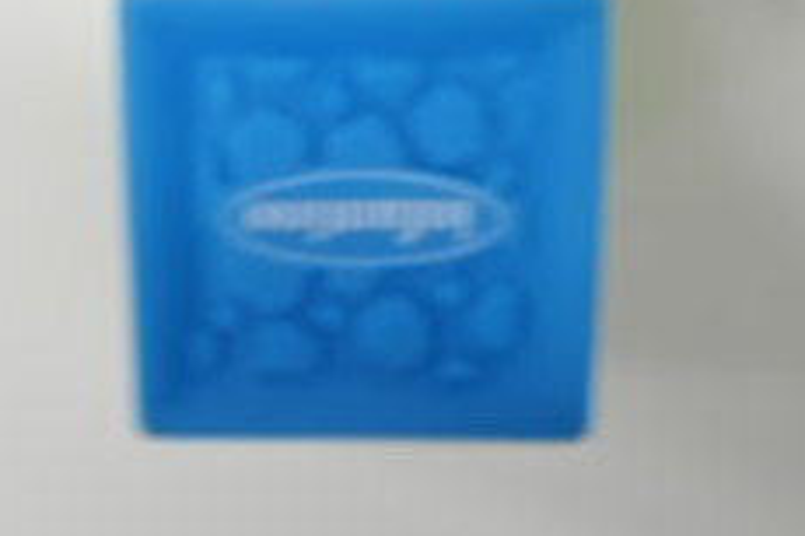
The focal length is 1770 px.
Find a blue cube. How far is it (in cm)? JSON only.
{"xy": [362, 99], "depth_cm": 18.8}
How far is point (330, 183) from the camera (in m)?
0.19
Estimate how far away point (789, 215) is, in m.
0.30
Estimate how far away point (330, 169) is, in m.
0.19
